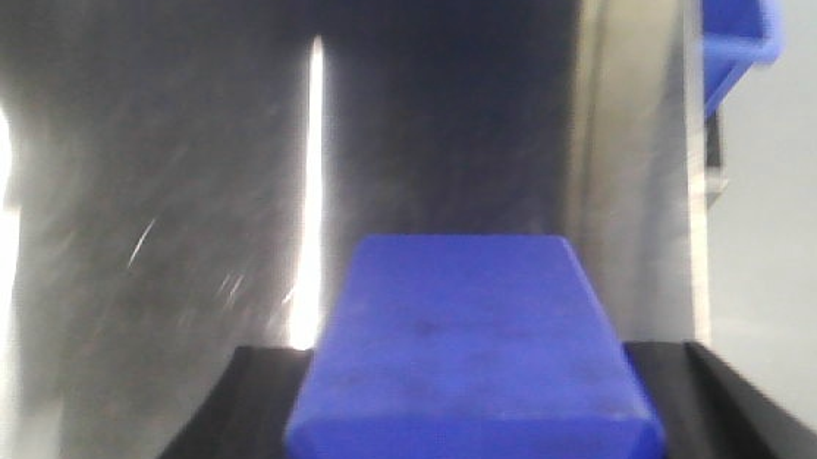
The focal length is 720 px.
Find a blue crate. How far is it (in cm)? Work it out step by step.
Location: (474, 430)
Opposite edges: (297, 404), (650, 404)
Size in pixels = 650 − 297 = 353 px
Physical size ≈ 3.9 cm
Depth = focal length × physical size / size in pixels = 720 × 3.9 / 353 = 8.0 cm
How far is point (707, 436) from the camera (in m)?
0.09
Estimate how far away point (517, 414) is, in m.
0.08
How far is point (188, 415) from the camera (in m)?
0.25
